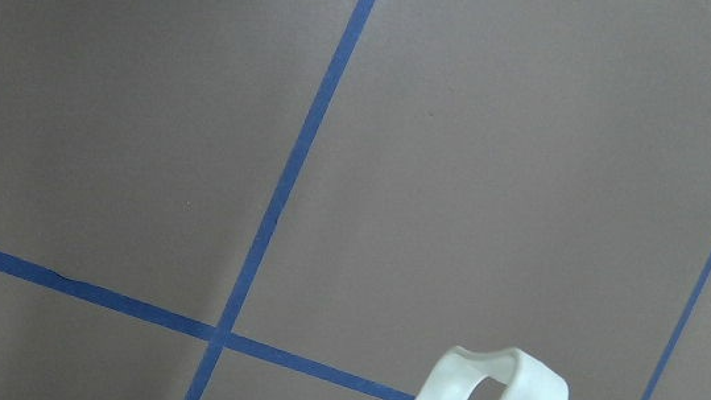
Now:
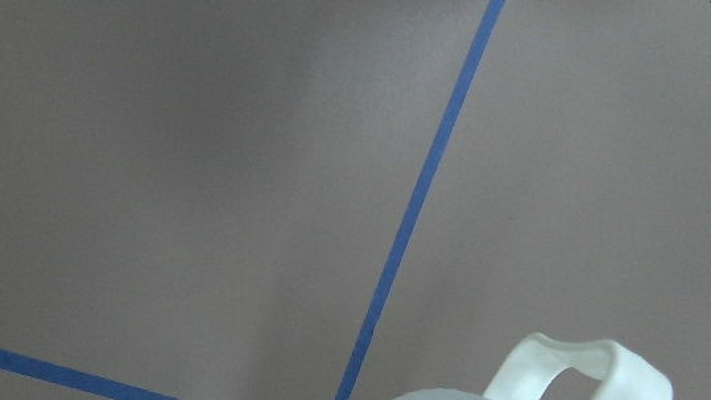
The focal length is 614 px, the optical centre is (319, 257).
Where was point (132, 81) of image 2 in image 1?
out of view
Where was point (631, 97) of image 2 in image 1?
out of view
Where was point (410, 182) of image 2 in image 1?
[319, 63]
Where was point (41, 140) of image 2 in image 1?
out of view
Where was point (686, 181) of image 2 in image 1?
[615, 93]
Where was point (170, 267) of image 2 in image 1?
[47, 128]
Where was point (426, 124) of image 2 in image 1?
[338, 0]
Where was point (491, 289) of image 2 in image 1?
[404, 187]
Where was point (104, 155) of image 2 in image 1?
out of view
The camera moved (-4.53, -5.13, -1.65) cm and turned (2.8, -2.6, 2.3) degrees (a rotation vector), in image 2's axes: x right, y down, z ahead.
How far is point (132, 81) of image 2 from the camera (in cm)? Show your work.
In image 1: out of view, so can't triangulate
Depth ≈ 32.2 cm
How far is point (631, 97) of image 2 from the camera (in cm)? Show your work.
In image 1: out of view, so can't triangulate
Depth ≈ 44.4 cm
